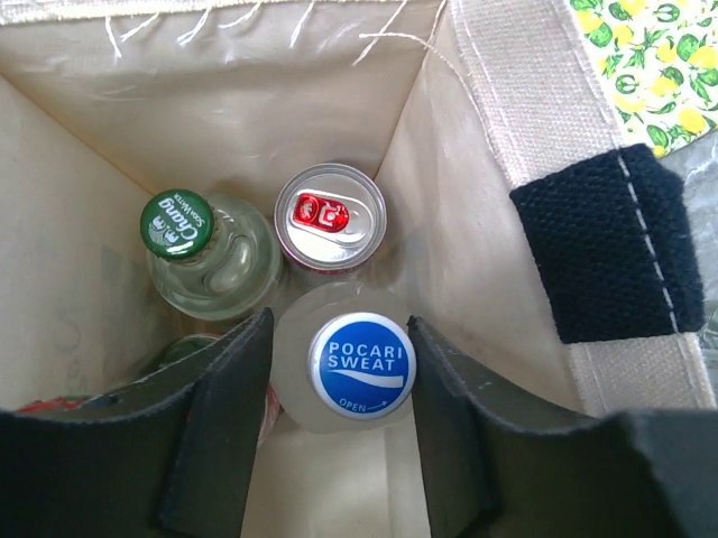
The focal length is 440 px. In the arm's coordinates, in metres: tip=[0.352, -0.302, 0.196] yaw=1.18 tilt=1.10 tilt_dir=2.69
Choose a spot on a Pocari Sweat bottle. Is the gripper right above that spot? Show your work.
Pocari Sweat bottle: at (361, 364)
Where the gripper would land: (340, 323)
Error right in the image ≈ 0.003 m
Error up in the image ≈ -0.014 m
Image right, in the arm's axes = (cos(yaw), sin(yaw)) = (cos(1.18), sin(1.18)) = (0.381, 0.925)
Image up, in the arm's axes = (-sin(yaw), cos(yaw)) = (-0.925, 0.381)
Move = error right × image right + error up × image up = 0.003 × (0.381, 0.925) + (-0.014) × (-0.925, 0.381) = (0.014, -0.003) m
Target = tip + move = (0.352, -0.302) + (0.014, -0.003) = (0.366, -0.305) m
Distance to move = √(0.014² + (-0.003)²) = 0.014 m
Lined up (within 0.02 m)? 0.014 < 0.02, so yes
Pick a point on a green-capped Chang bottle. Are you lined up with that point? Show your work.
Green-capped Chang bottle: at (180, 224)
Where the gripper would land: (340, 323)
Error right in the image ≈ -0.059 m
Error up in the image ≈ 0.035 m
Image right, in the arm's axes = (cos(yaw), sin(yaw)) = (cos(1.18), sin(1.18)) = (0.381, 0.925)
Image up, in the arm's axes = (-sin(yaw), cos(yaw)) = (-0.925, 0.381)
Move = error right × image right + error up × image up = -0.059 × (0.381, 0.925) + 0.035 × (-0.925, 0.381) = (-0.055, -0.041) m
Target = tip + move = (0.352, -0.302) + (-0.055, -0.041) = (0.297, -0.343) m
Distance to move = √((-0.055)² + (-0.041)²) = 0.069 m
Lined up (within 0.02 m)? 0.069 ≥ 0.02, so no
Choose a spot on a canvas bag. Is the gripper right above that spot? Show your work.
Canvas bag: at (224, 100)
Where the gripper would land: (340, 323)
Error right in the image ≈ -0.043 m
Error up in the image ≈ 0.078 m
Image right, in the arm's axes = (cos(yaw), sin(yaw)) = (cos(1.18), sin(1.18)) = (0.381, 0.925)
Image up, in the arm's axes = (-sin(yaw), cos(yaw)) = (-0.925, 0.381)
Move = error right × image right + error up × image up = -0.043 × (0.381, 0.925) + 0.078 × (-0.925, 0.381) = (-0.089, -0.010) m
Target = tip + move = (0.352, -0.302) + (-0.089, -0.010) = (0.263, -0.312) m
Distance to move = √((-0.089)² + (-0.010)²) = 0.090 m
Lined up (within 0.02 m)? 0.090 ≥ 0.02, so no
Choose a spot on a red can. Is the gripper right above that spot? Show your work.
Red can: at (330, 218)
Where the gripper would land: (340, 323)
Error right in the image ≈ -0.002 m
Error up in the image ≈ 0.053 m
Image right, in the arm's axes = (cos(yaw), sin(yaw)) = (cos(1.18), sin(1.18)) = (0.381, 0.925)
Image up, in the arm's axes = (-sin(yaw), cos(yaw)) = (-0.925, 0.381)
Move = error right × image right + error up × image up = -0.002 × (0.381, 0.925) + 0.053 × (-0.925, 0.381) = (-0.050, 0.018) m
Target = tip + move = (0.352, -0.302) + (-0.050, 0.018) = (0.302, -0.284) m
Distance to move = √((-0.050)² + 0.018²) = 0.053 m
Lined up (within 0.02 m)? 0.053 ≥ 0.02, so no
